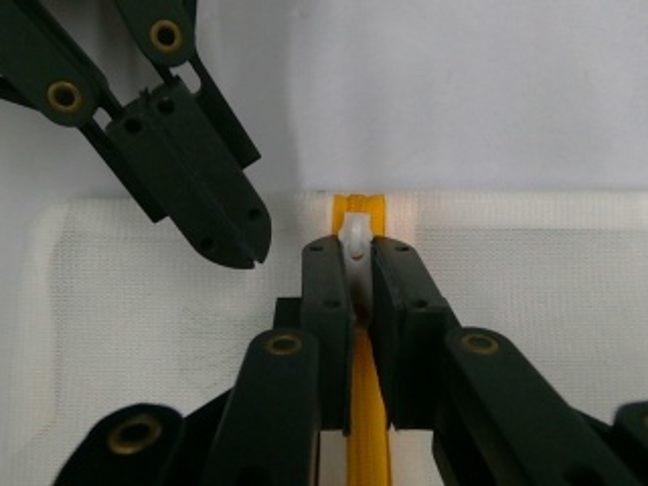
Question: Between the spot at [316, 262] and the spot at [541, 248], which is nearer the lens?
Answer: The spot at [316, 262]

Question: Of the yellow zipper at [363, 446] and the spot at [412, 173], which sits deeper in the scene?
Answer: The spot at [412, 173]

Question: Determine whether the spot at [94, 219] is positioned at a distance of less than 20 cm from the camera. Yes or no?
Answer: Yes

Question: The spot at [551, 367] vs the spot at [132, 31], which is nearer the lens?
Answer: The spot at [132, 31]

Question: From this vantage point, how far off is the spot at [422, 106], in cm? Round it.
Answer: 13 cm

